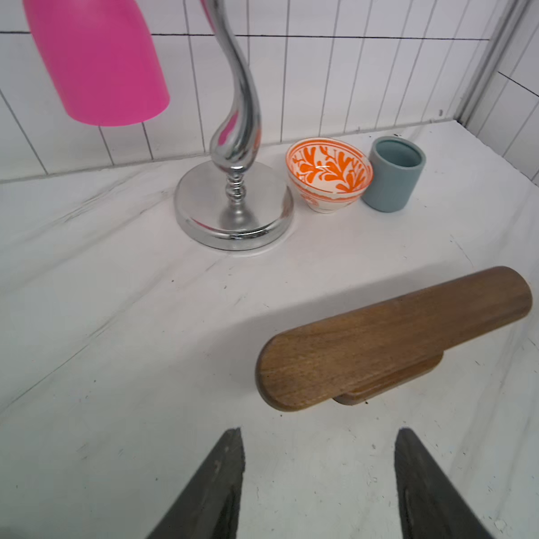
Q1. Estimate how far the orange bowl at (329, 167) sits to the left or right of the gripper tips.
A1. right 0.024 m

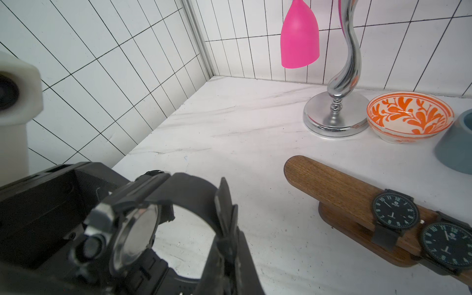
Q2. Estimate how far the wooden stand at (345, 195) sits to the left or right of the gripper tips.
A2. right 0.179 m

